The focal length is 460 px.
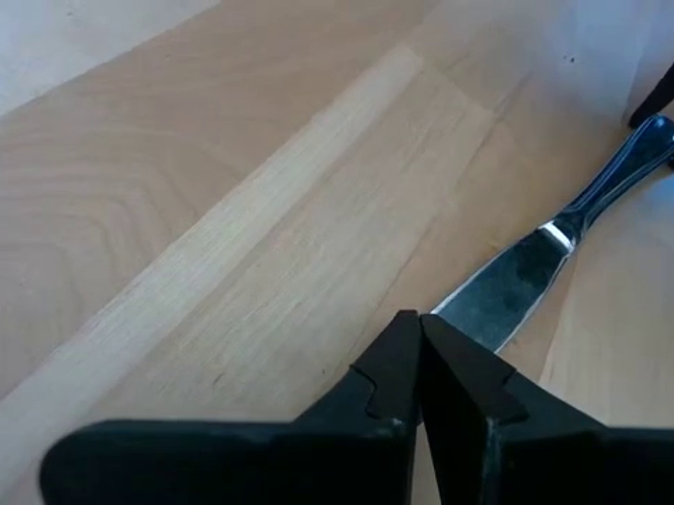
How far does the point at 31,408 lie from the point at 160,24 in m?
0.112

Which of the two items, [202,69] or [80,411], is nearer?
[80,411]

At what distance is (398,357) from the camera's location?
0.264 feet

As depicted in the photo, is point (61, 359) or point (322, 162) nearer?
point (61, 359)

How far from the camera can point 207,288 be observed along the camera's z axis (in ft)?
0.370

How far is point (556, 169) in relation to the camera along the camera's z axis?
16.7cm

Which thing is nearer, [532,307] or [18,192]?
[18,192]

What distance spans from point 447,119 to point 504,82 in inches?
1.53

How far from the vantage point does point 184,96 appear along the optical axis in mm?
133

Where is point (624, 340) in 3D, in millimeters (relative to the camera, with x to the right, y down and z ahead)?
(95, 29, 145)

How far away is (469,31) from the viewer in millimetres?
185

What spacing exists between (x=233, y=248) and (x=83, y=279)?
34mm

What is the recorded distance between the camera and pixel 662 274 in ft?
0.534

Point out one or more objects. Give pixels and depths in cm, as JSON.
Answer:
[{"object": "table knife", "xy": [541, 253], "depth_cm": 14.1}]

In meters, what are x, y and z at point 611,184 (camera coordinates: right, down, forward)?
(0.102, -0.025, 0.162)

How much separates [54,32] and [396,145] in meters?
0.103

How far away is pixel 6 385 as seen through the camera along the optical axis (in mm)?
94

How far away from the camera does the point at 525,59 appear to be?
18.8 cm
